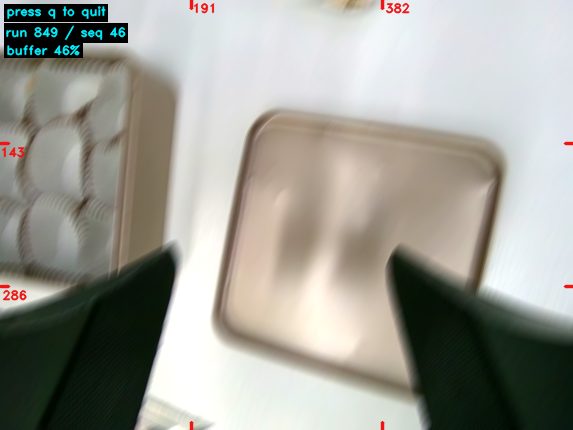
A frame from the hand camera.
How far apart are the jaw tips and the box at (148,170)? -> 17.1 cm
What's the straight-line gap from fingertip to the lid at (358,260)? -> 12.7 cm
